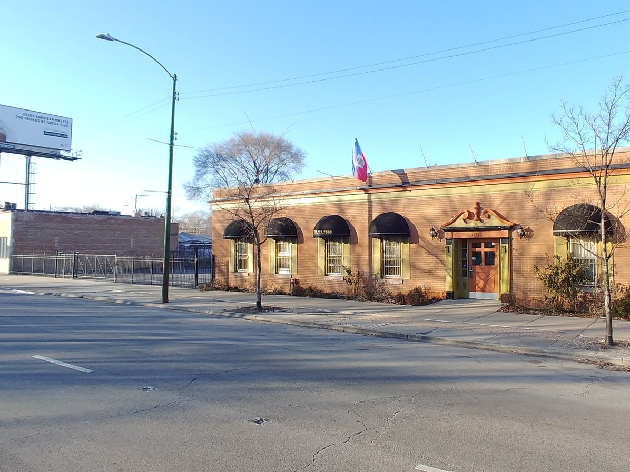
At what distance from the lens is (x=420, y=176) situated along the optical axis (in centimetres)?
2156

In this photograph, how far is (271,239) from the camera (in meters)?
26.8

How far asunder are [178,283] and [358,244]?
1474 cm

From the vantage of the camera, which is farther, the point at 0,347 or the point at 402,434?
the point at 0,347

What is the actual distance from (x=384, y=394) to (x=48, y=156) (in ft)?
213

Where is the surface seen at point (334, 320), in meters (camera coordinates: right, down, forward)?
(0.64, 2.54, 17.85)

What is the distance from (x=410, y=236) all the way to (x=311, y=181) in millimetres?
5714

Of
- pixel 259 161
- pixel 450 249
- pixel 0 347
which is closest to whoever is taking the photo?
pixel 0 347

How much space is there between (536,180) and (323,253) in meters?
9.62

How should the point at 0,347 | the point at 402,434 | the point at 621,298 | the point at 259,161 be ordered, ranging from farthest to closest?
1. the point at 259,161
2. the point at 621,298
3. the point at 0,347
4. the point at 402,434

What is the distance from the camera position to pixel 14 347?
12.7 meters

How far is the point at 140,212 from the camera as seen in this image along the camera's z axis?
76.3 meters

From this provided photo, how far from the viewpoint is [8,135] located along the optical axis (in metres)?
62.2

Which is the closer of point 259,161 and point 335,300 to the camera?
point 335,300

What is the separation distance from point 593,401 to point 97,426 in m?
6.32

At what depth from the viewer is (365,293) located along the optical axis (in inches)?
902

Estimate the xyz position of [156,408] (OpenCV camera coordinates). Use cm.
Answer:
(-193, 213, 767)

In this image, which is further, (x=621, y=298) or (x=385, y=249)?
(x=385, y=249)

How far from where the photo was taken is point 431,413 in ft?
23.9

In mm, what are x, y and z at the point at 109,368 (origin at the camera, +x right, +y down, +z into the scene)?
(-3368, 2199, 10375)

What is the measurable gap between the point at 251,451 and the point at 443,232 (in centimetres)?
1588

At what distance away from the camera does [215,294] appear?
89.5 feet

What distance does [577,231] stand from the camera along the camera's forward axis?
16.7 m
